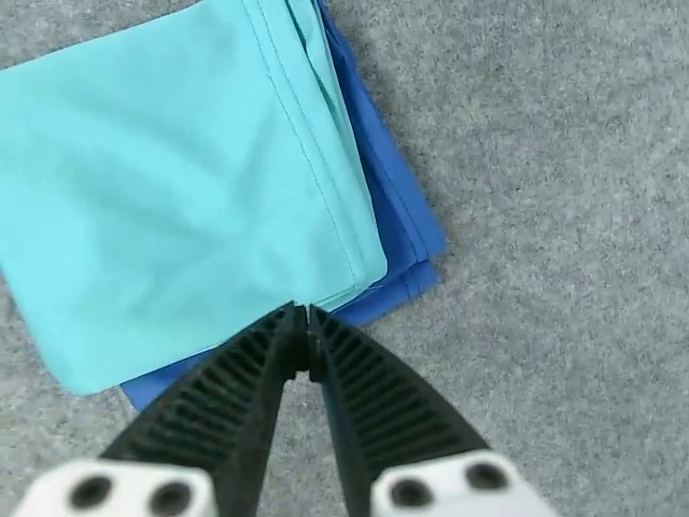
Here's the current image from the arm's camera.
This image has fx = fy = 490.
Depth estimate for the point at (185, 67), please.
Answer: ~8.4 inches
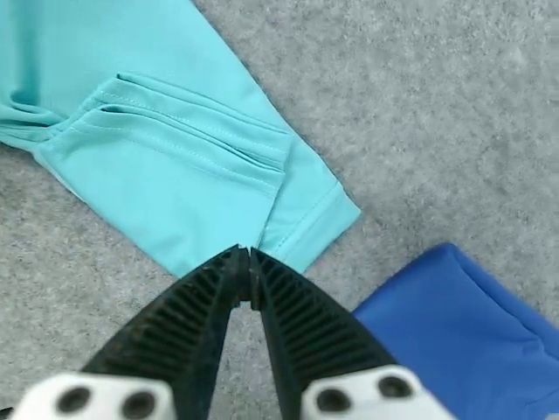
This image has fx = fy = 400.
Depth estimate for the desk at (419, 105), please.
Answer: ~10.0 inches
